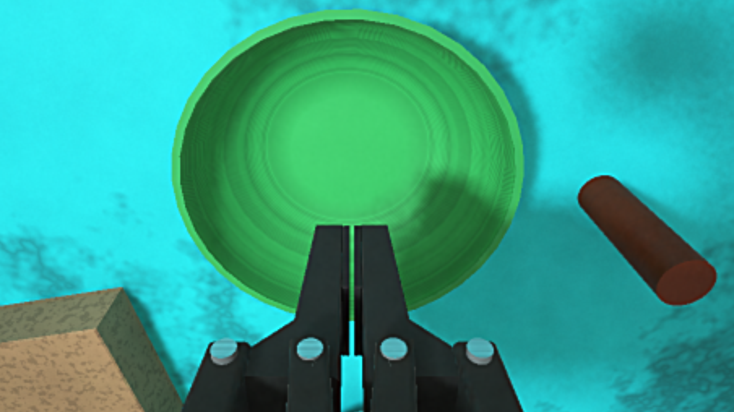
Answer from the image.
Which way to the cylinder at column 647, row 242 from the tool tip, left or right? Right.
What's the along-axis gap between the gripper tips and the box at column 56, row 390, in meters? Roughly 0.057 meters.
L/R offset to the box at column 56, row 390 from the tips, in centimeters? Left by 14.7 centimeters.
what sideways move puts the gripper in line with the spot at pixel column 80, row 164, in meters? Left by 0.122 meters.
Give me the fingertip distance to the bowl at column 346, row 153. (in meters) Roughly 0.083 meters.
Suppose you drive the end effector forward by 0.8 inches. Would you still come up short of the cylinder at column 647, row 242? Yes.
